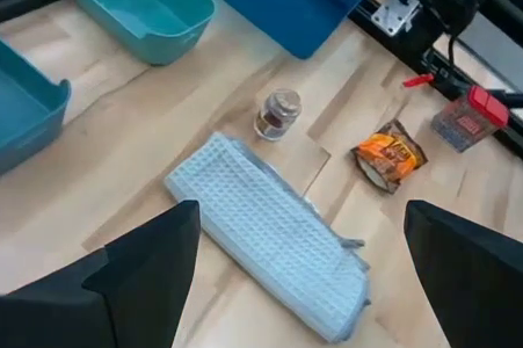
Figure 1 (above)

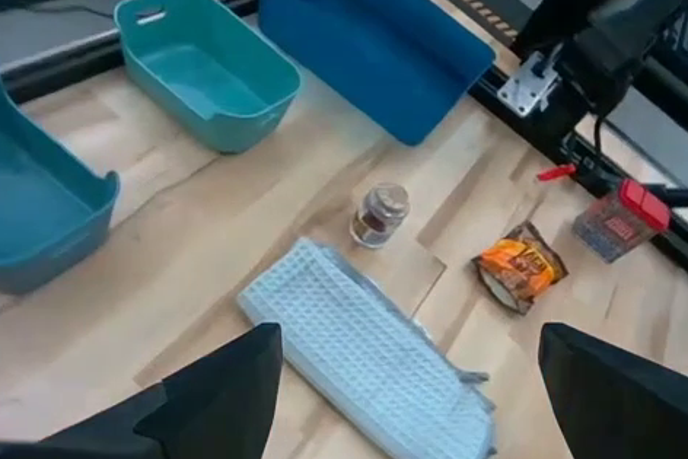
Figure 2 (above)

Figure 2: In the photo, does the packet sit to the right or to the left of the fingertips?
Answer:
right
